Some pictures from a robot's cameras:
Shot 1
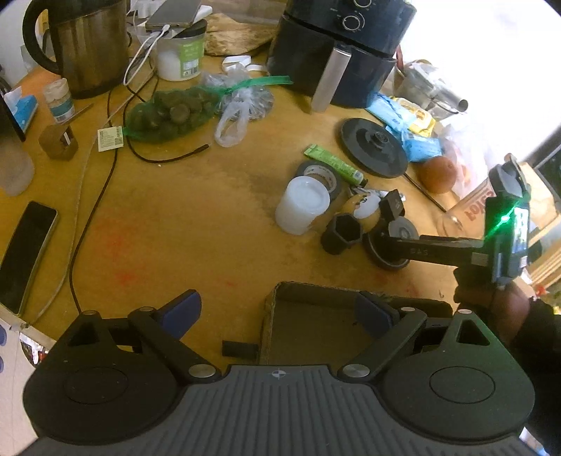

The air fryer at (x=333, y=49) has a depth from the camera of 34.2 cm.
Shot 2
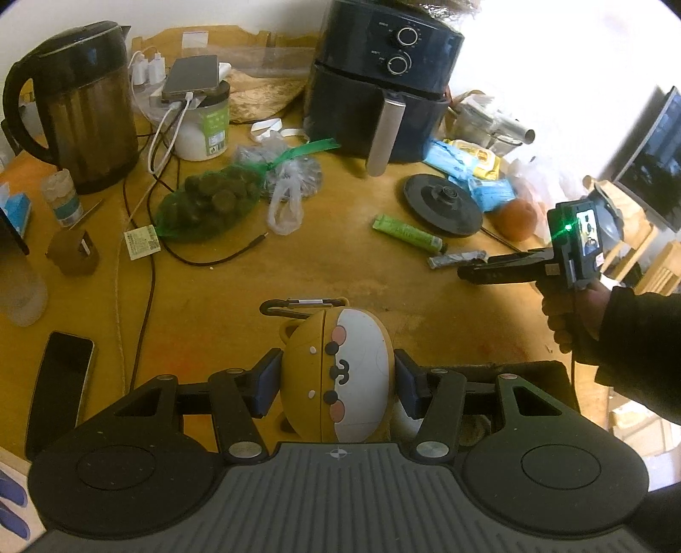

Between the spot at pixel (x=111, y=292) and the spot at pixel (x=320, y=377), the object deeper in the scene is the spot at pixel (x=111, y=292).
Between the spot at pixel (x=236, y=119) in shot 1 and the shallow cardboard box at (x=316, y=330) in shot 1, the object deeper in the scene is the spot at pixel (x=236, y=119) in shot 1.
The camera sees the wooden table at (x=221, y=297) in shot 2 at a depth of 34.0 cm.
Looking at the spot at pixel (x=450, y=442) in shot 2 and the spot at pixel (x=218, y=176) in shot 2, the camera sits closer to the spot at pixel (x=450, y=442) in shot 2.
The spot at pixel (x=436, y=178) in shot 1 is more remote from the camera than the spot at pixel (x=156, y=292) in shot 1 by 16.5 cm.
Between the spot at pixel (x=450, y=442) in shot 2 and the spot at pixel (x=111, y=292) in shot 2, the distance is 38.5 cm.
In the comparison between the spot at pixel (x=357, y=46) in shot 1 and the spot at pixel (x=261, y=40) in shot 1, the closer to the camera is the spot at pixel (x=357, y=46) in shot 1.
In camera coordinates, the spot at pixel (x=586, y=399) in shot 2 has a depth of 35.9 cm.
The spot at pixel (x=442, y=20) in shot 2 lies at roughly 34.3 cm from the camera.
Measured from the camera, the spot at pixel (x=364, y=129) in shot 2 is 48.3 cm away.
